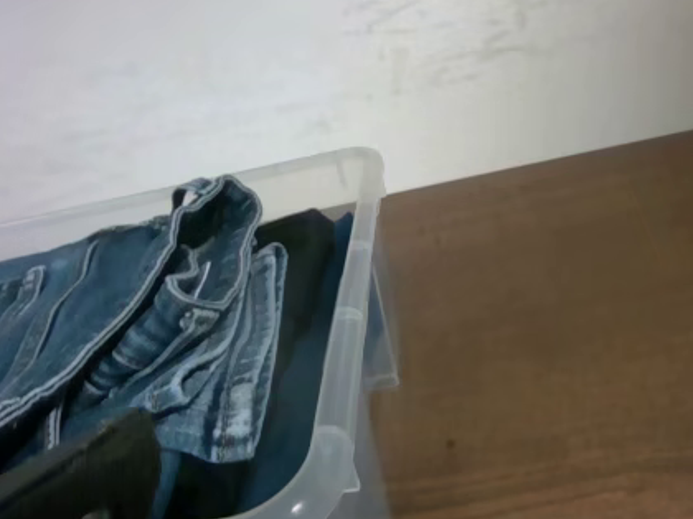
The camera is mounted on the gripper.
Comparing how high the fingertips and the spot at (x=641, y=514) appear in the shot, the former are higher.
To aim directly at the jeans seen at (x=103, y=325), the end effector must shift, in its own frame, down.
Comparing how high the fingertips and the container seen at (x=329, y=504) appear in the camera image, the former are higher.
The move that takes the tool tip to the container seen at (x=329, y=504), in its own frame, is 23 millimetres to the left, 56 millimetres down and 31 millimetres forward.
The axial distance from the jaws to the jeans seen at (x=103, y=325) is 120 millimetres.
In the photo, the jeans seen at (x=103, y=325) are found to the left of the gripper.
